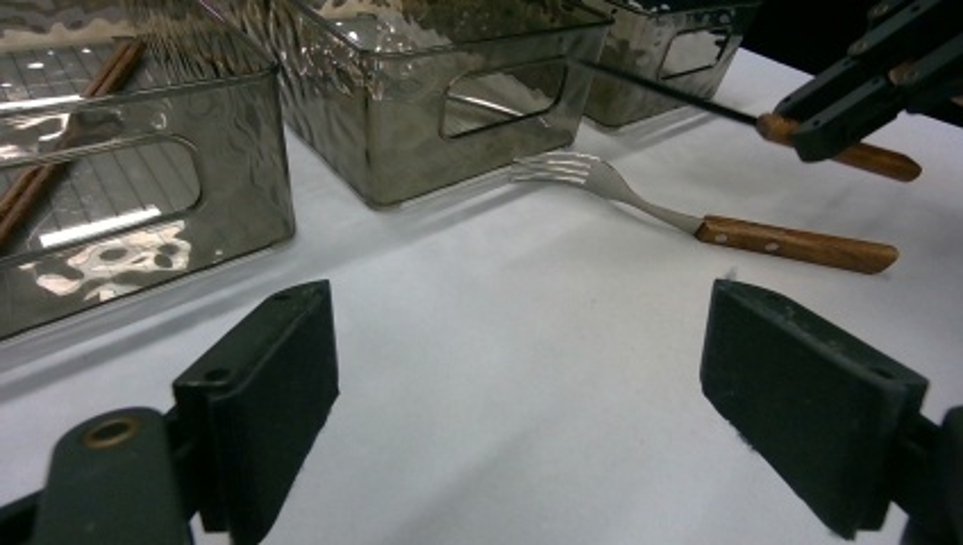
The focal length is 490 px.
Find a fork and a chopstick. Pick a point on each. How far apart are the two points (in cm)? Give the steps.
Fork: pixel (564, 166), depth ≈ 29.7 cm
Chopstick: pixel (35, 180), depth ≈ 21.4 cm
Gap in the image plane ≈ 24.6 cm
Depth gap = 29.7 - 21.4 = 8.3 cm
Straight-line distance = sqrt(gap in the image plane^2 + depth gap^2) = sqrt(24.6^2 + 8.3^2) = 26.0 cm
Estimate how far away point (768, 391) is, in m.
0.077
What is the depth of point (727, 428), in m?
0.179
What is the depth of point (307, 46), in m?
0.230
